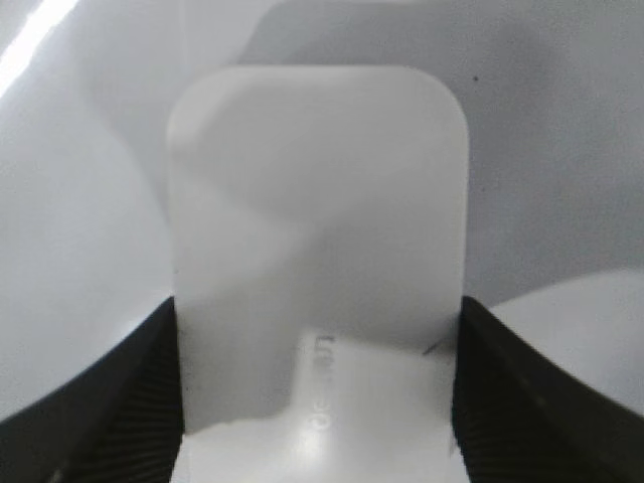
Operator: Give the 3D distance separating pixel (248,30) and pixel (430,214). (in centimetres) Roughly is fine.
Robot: About 6 centimetres, straight-line.
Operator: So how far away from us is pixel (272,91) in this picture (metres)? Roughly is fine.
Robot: It's about 0.10 metres away.
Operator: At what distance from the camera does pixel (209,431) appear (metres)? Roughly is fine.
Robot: Looks like 0.11 metres.
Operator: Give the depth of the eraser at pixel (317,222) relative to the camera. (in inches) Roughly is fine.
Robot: About 4 inches from the camera.
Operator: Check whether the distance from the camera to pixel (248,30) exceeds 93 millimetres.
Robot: yes
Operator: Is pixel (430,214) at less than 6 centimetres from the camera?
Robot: no
